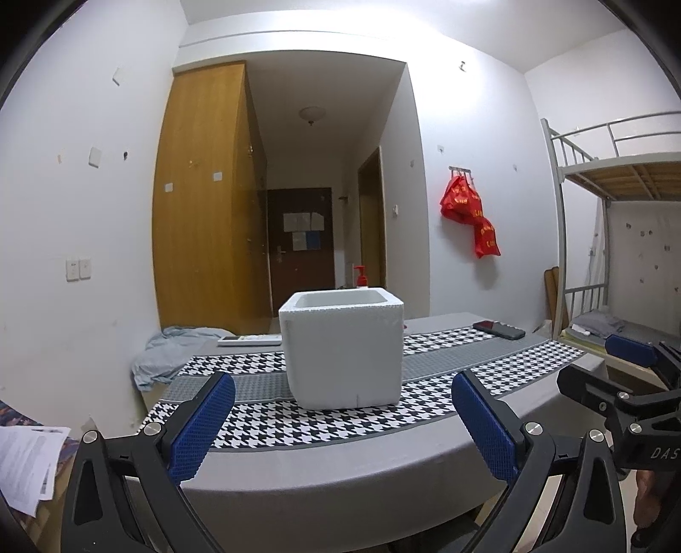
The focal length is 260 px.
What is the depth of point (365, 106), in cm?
226.0
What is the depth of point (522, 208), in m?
1.79
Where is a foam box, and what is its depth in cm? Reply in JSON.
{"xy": [341, 338], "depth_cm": 35.8}
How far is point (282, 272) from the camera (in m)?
4.09
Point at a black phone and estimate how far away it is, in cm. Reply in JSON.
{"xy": [490, 327], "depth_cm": 68.5}
